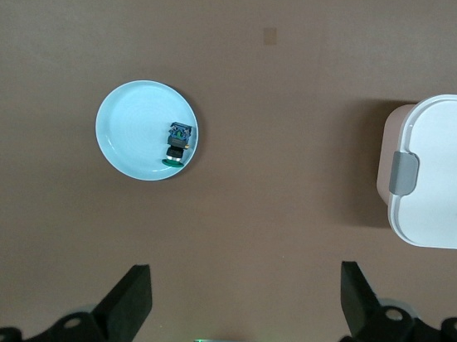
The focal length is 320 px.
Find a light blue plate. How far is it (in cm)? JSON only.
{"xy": [135, 118], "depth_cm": 59.6}
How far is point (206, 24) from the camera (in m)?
0.57
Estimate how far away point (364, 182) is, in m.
0.64
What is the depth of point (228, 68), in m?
0.58
